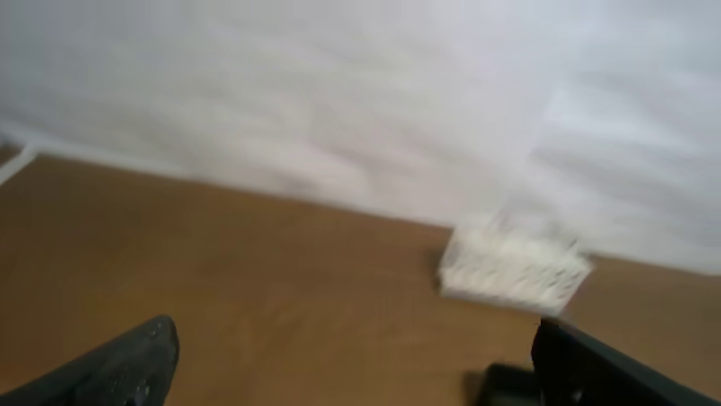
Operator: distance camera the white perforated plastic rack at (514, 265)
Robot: 19.1 in.
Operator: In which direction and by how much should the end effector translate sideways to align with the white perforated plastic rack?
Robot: Right by 7.6 in.
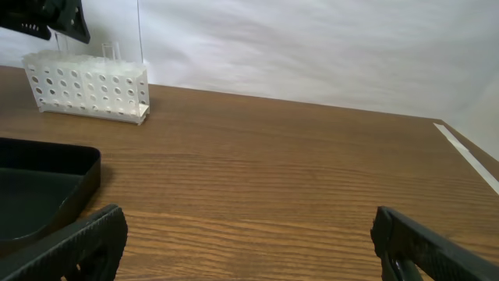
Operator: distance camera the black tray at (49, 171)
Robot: 12.9 in.
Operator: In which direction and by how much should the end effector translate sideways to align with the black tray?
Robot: Left by 10.3 in.
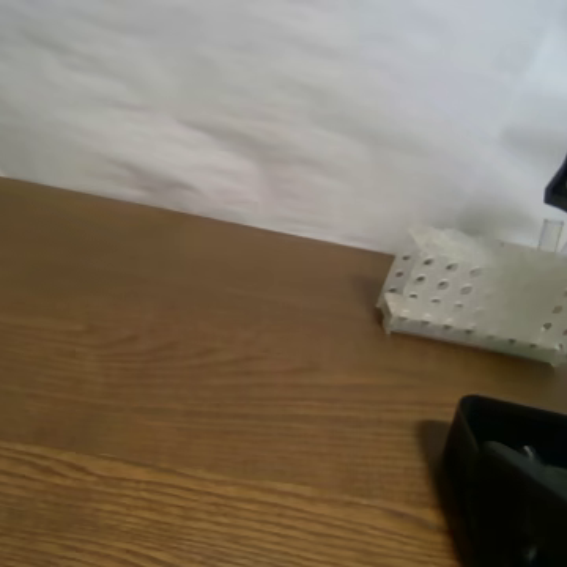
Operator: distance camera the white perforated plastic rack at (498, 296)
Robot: 18.1 in.
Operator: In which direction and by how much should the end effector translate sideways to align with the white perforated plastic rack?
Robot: Right by 9.2 in.
